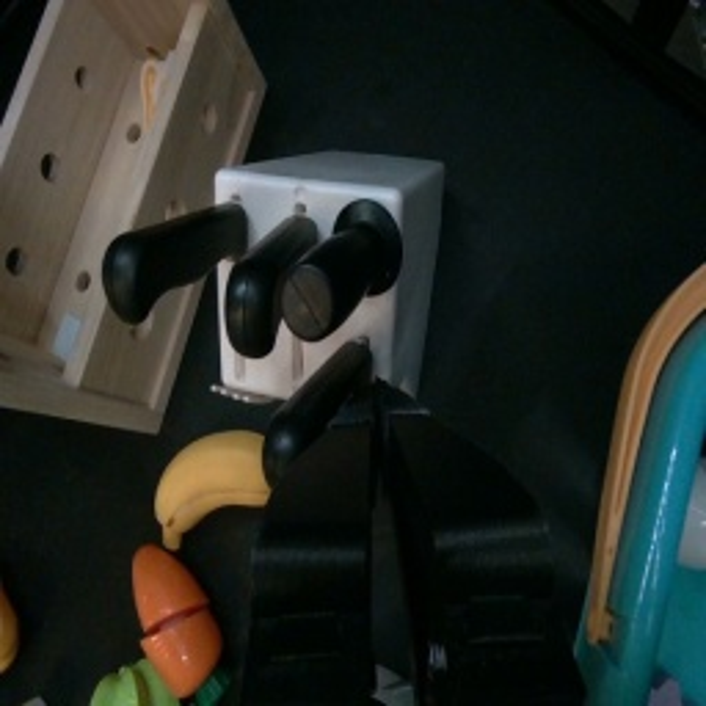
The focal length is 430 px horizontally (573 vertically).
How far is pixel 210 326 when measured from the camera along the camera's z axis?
12.11 inches

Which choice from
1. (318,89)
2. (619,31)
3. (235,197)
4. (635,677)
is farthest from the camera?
(318,89)

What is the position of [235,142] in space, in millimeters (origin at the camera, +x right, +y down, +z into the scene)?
(-85, -112, 308)

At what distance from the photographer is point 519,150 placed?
0.28 metres

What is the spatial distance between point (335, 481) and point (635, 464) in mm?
93

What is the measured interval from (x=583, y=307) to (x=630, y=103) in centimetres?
10.3

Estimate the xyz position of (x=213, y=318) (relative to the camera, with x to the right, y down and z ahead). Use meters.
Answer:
(-0.101, -0.017, 0.308)

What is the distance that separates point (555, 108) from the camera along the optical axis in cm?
27.4

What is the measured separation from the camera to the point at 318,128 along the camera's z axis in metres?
0.31

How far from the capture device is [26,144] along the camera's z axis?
28.6 centimetres

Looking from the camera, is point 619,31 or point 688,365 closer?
point 688,365

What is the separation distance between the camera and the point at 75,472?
311 mm

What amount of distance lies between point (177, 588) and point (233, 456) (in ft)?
0.22

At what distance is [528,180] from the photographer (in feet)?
0.89

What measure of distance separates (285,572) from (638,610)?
0.314ft

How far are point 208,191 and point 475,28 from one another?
0.665 ft

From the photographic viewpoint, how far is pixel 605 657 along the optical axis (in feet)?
0.37

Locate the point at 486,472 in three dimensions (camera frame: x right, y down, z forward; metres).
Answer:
(0.026, 0.018, 0.086)

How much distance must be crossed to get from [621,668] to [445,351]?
166 millimetres

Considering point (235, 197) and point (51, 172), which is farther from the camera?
point (51, 172)

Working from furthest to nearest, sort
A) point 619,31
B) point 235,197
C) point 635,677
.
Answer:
point 619,31, point 235,197, point 635,677

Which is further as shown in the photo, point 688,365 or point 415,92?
point 415,92

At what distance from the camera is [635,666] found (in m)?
0.11
